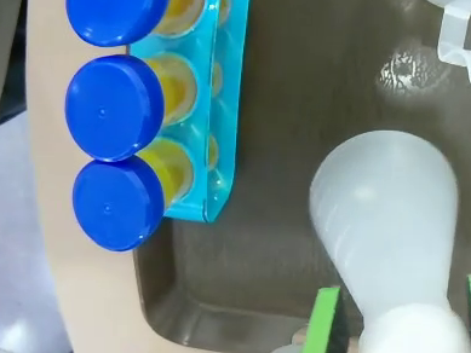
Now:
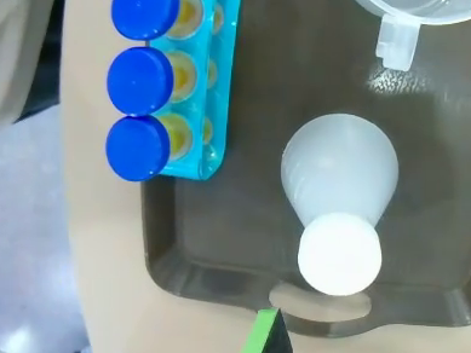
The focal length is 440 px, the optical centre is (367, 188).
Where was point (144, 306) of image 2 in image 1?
[143, 347]
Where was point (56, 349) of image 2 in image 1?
[53, 345]
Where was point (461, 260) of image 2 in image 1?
out of view
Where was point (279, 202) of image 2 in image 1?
[303, 236]
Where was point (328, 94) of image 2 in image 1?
[369, 104]
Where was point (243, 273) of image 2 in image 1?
[260, 316]
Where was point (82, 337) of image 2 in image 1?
hidden
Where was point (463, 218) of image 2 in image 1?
out of view
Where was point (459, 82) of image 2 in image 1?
out of view
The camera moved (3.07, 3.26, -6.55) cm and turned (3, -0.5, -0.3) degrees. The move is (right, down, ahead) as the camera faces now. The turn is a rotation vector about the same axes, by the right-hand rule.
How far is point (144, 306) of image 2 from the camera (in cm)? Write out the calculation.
Same point in image 1: (143, 347)
Lens distortion: too large to triangulate
Depth by eye ≈ 36.8 cm
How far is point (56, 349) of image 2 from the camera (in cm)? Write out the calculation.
Same point in image 1: (53, 345)
Lens distortion: too large to triangulate
Depth by eye ≈ 151.4 cm
